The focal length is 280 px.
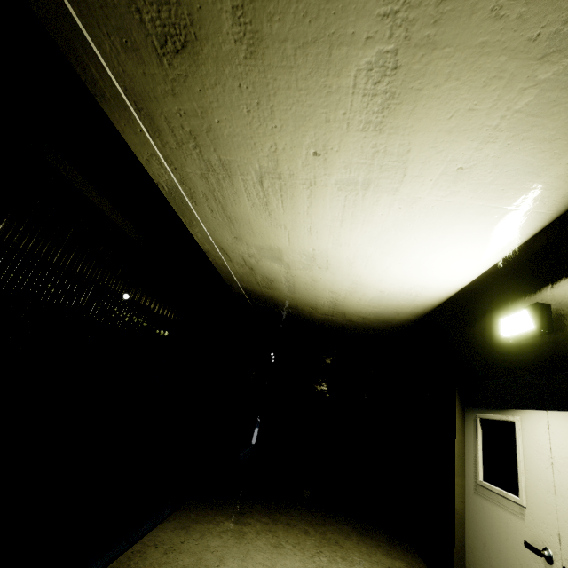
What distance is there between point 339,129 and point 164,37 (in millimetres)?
1176

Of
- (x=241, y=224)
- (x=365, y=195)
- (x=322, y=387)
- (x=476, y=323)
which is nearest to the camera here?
(x=365, y=195)

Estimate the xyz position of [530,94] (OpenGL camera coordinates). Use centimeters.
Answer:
(131, 100, -151)

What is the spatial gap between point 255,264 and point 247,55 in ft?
9.64

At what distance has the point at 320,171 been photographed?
2340 mm

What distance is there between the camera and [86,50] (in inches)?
71.7

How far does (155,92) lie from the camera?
201 cm

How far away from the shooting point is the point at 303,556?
138 inches

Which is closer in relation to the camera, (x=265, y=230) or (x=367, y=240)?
(x=367, y=240)

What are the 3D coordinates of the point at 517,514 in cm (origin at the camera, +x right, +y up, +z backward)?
(224, -221, -272)

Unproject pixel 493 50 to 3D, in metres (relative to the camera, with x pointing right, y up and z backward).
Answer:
(1.01, 1.13, -1.37)

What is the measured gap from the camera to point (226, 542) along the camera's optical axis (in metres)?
3.38

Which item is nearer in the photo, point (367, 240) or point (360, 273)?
point (367, 240)

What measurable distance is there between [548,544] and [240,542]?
3.09m

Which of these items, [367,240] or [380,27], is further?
[367,240]

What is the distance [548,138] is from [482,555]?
4122 mm

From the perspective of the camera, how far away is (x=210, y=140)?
2299 millimetres

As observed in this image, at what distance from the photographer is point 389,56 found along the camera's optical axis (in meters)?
1.49

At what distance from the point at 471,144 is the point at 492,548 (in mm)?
3970

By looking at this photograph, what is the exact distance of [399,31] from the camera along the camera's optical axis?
1.39 meters

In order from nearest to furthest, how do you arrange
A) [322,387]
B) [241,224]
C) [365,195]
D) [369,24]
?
[369,24] → [365,195] → [241,224] → [322,387]

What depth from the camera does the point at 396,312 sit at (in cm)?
496

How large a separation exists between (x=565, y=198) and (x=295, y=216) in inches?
84.4
